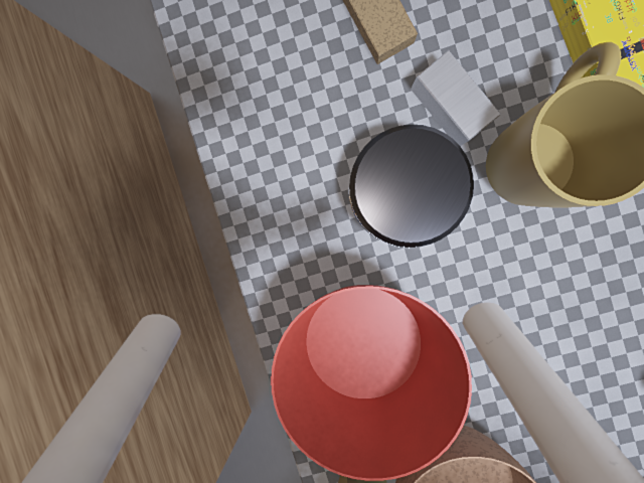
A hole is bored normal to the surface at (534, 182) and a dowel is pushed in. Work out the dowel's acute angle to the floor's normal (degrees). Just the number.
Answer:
89
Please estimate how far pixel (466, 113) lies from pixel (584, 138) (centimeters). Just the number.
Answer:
8
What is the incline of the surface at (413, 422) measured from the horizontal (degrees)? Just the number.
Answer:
80
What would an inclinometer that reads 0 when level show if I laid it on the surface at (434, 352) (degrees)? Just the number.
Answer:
79
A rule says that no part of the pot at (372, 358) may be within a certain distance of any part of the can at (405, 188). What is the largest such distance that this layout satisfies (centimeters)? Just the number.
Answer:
3
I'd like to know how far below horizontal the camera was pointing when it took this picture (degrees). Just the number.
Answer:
85
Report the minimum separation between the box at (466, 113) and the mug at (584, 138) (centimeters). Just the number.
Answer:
1
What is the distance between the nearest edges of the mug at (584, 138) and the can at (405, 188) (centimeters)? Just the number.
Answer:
2
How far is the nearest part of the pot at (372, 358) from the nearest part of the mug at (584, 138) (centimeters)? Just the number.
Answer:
9
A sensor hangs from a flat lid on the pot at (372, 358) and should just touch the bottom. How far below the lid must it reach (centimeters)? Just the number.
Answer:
7
